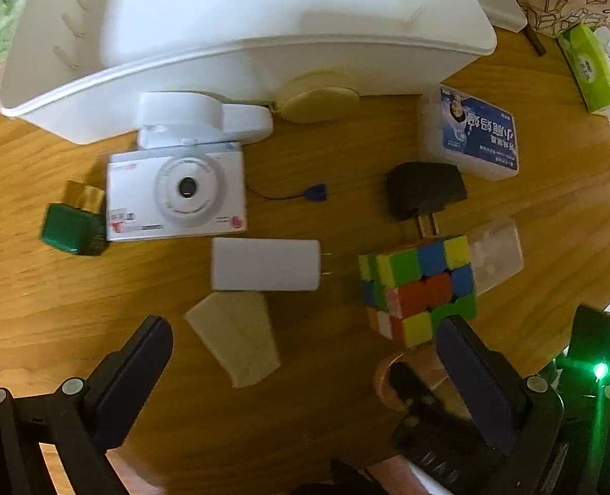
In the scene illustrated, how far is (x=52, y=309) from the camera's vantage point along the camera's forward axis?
173 mm

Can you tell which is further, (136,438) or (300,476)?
(300,476)

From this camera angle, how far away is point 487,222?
23.9cm

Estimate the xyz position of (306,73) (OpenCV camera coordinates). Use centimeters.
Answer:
(0.1, -10.0, 16.2)

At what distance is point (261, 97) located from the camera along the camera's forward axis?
0.184 meters

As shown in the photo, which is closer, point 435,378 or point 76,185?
point 76,185

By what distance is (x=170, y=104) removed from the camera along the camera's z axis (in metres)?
0.142

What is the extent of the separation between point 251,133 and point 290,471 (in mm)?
248

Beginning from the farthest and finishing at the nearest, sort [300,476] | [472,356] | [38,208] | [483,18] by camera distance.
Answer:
1. [300,476]
2. [38,208]
3. [483,18]
4. [472,356]

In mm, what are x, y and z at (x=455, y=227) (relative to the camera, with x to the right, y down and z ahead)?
(120, -15, 231)

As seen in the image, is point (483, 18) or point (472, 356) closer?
point (472, 356)

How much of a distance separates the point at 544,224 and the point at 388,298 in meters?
0.220

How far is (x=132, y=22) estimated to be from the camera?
0.185 metres

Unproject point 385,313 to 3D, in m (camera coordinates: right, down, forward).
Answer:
(0.048, 0.040, 0.183)

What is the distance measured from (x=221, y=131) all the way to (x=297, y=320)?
129mm

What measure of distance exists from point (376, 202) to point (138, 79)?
171 mm

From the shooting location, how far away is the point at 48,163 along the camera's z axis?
0.175 metres

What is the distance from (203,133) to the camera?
16.5 cm

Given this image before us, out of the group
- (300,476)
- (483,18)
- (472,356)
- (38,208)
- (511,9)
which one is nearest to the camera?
(472,356)

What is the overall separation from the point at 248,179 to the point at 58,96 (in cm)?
13.1

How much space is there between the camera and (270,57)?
13.6 centimetres

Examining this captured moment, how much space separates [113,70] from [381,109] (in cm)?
18.9

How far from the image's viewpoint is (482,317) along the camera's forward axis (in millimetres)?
235
